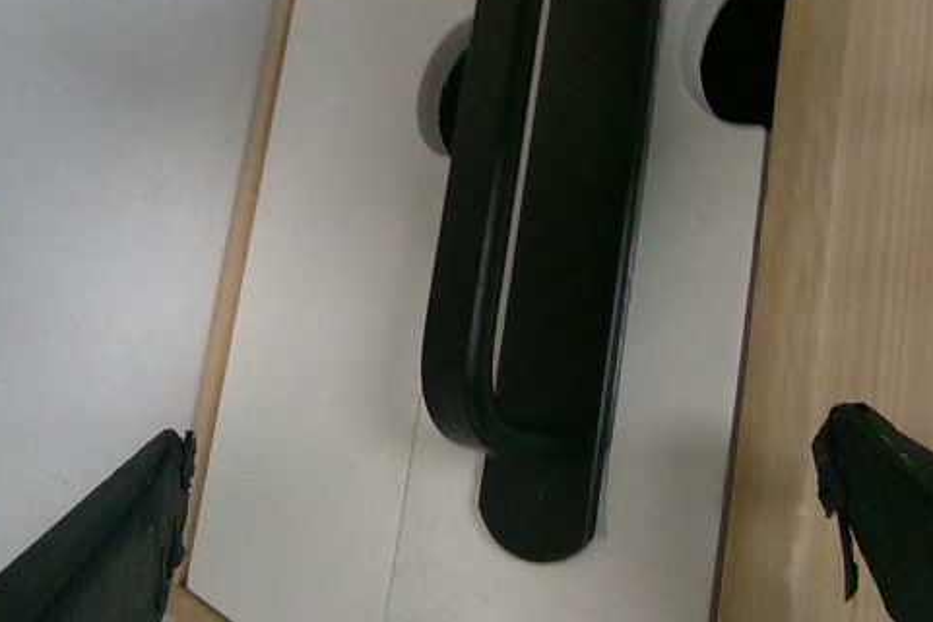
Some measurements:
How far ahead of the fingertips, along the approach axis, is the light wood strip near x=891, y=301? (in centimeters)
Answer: That'd be 3.9 centimeters.
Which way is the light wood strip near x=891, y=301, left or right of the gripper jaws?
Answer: The light wood strip near x=891, y=301? right.
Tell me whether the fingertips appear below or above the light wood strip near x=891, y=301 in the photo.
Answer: In the photo, the fingertips are below the light wood strip near x=891, y=301.
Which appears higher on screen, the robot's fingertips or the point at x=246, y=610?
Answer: The robot's fingertips are higher in the picture.
